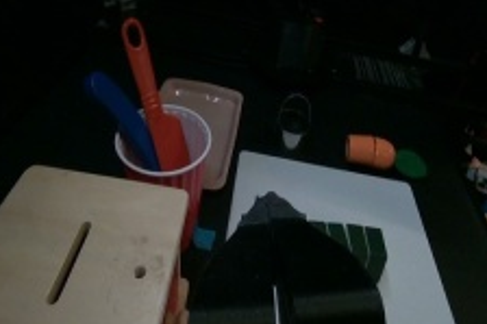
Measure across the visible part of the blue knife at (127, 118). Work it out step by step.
Actual size ≈ 2.6 cm
Endpoints: (118, 126), (137, 111)
Size in the image = √((137 - 118)² + (126 - 111)²) = 24 px
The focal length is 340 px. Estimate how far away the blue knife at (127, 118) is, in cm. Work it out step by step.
Distance from the camera = focal length × actual size / size in the image = 340 × 2.6 / 24 = 36.8 cm
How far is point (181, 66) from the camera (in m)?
0.728
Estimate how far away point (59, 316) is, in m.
0.227
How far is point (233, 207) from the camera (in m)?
0.485
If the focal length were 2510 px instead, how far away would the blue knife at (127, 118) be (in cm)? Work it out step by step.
Distance from the camera = focal length × actual size / size in the image = 2510 × 2.6 / 24 = 271.9 cm
